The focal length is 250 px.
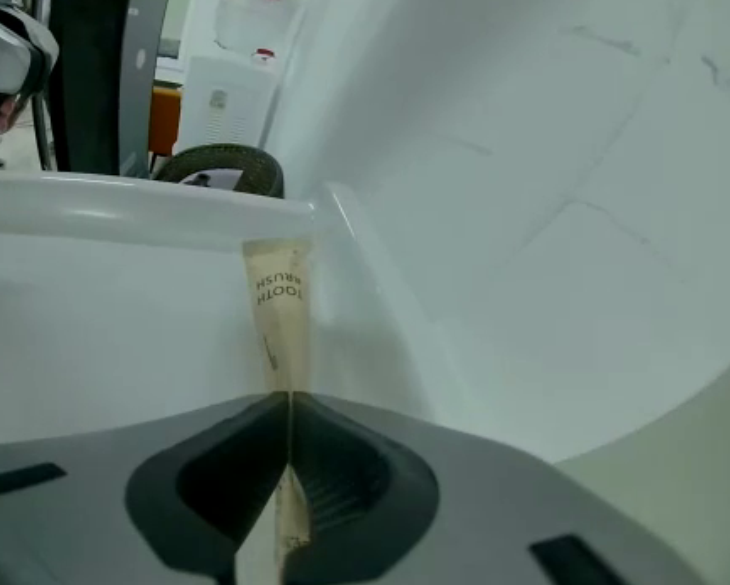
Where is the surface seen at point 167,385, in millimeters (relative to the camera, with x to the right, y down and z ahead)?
(-104, 55, 110)

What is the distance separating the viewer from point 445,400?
5.65 inches

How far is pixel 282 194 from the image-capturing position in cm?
48.9

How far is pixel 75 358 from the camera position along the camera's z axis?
8.2 centimetres

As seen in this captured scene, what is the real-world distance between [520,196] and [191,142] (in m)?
0.94

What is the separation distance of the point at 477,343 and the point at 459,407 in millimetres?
36

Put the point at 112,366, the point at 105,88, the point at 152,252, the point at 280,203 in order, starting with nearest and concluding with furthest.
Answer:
the point at 112,366
the point at 152,252
the point at 280,203
the point at 105,88

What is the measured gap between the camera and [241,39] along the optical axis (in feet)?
1.62

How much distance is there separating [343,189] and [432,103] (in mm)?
119

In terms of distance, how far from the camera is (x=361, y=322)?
17.7 cm

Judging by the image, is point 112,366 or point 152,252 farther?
point 152,252

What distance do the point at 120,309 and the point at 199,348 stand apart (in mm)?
57

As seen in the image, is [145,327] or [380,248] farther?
[380,248]

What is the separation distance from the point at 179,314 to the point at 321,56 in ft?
1.75

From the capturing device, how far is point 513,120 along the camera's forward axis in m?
0.12

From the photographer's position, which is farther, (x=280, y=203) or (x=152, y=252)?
(x=280, y=203)

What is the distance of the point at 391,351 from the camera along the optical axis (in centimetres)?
16.3

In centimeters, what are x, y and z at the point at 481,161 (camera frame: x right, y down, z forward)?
(7.0, -7.3, 13.6)

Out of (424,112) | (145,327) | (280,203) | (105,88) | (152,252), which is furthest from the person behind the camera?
(105,88)

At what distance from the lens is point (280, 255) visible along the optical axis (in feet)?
0.49

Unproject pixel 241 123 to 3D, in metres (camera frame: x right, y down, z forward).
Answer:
(-0.381, -0.558, 0.660)

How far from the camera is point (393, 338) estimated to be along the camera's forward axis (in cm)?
16.8

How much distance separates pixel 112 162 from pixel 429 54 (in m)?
1.13
